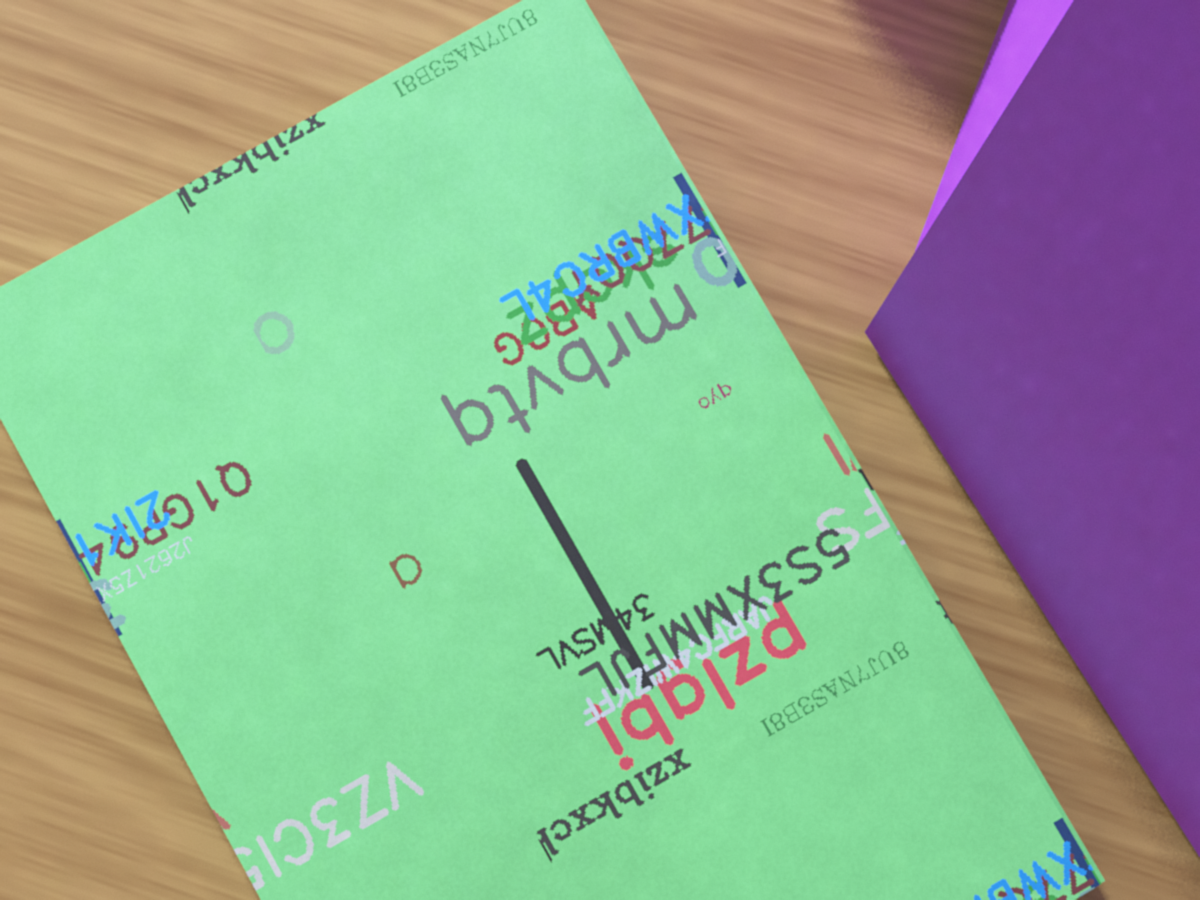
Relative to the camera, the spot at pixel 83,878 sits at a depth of 42.4 cm.
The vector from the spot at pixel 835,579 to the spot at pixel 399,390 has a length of 8.9 cm.
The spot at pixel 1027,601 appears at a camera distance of 43.1 cm.
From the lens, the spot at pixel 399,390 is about 42.5 cm away.
